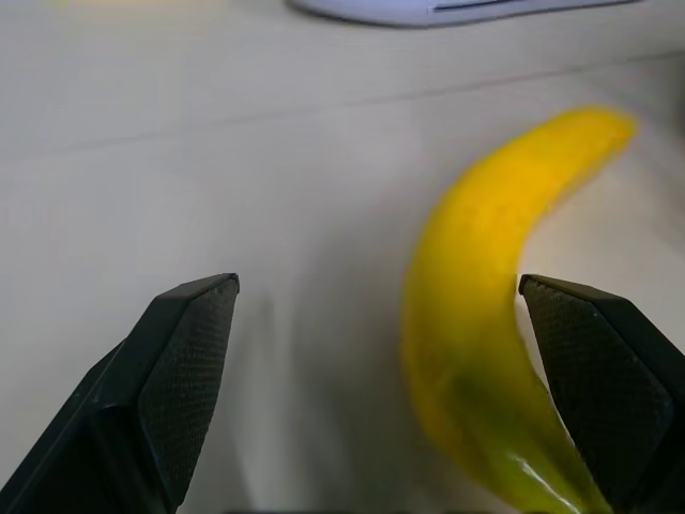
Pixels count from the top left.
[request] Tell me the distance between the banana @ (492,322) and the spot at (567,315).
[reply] 1.6 centimeters.
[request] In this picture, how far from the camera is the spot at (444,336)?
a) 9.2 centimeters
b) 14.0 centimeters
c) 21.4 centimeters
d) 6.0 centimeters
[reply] a
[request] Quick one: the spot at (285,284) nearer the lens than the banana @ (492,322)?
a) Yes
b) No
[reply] b
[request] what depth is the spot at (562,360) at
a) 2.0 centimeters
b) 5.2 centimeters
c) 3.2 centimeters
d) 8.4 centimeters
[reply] d
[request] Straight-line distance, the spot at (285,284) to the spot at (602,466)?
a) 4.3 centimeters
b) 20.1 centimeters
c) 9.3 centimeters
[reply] c
